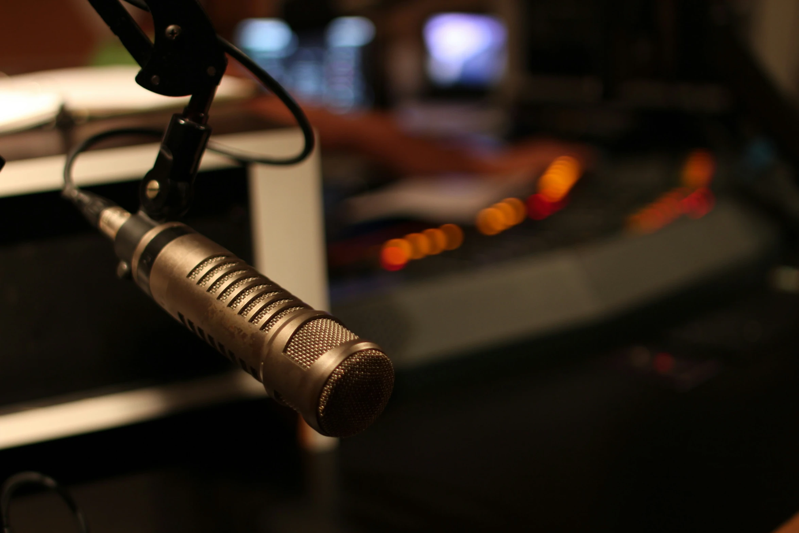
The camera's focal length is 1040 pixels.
Prompt: I need to know which of the point at (x=53, y=362) and the point at (x=231, y=325) is farther from the camera.
Response: The point at (x=53, y=362).

Prompt: From the camera, how far is the microphone @ (x=250, y=320), in centimeters? Round it.
Response: Around 58 cm.

Prompt: distance camera the point at (x=290, y=315)
In centimeters, please. Round it.
Response: Around 57 cm.

Prompt: The point at (x=44, y=225) and the microphone @ (x=250, y=320): distance, in centimeters? Round it.
Response: Around 33 cm.

Prompt: Camera-to-point at (x=44, y=225) range, in centimeters? Round it.
Response: Around 83 cm.

